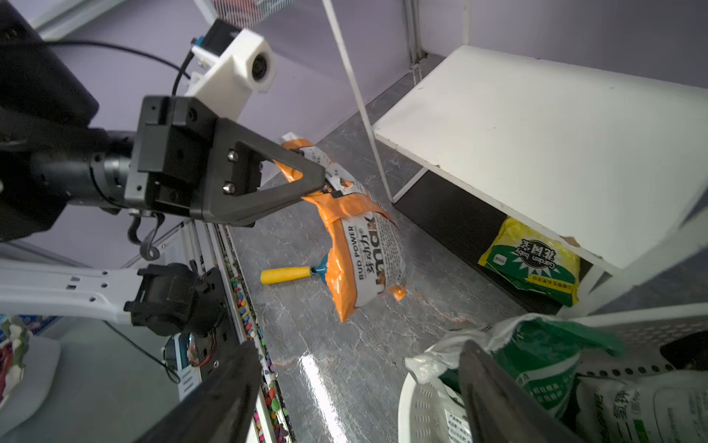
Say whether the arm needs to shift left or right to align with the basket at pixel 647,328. right
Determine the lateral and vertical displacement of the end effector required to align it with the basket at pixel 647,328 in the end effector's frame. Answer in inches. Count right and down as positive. (10.5, 3.9)
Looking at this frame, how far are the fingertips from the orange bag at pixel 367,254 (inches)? 3.5
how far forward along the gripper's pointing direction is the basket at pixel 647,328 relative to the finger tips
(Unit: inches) 3.9
